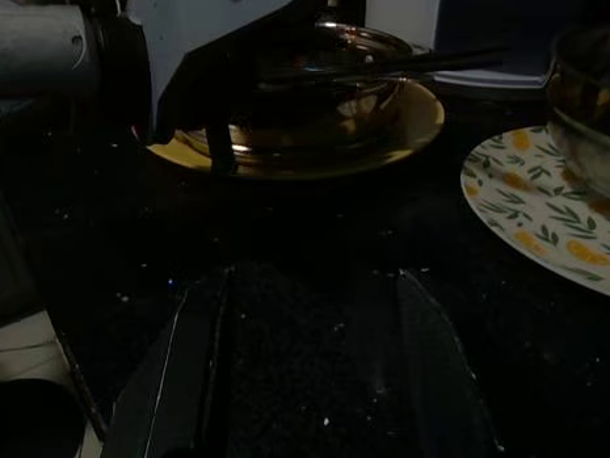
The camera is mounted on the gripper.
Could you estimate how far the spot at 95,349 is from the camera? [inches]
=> 8.2in
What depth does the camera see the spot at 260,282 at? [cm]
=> 24.1cm
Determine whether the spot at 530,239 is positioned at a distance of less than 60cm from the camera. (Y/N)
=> Y
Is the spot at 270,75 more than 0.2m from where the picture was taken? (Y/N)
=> Y
